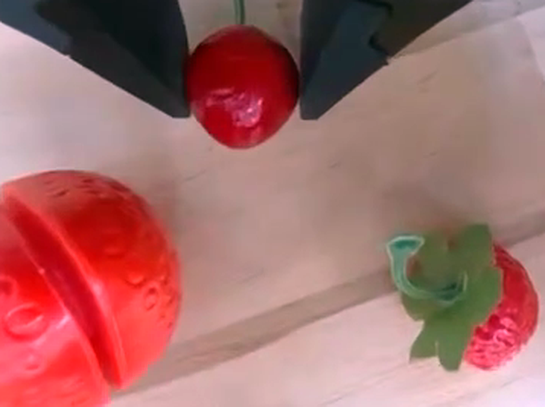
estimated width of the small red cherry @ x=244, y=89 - 22 millimeters
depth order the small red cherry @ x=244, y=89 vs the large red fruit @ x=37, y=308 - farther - the small red cherry
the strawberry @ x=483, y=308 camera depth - 86 millimeters
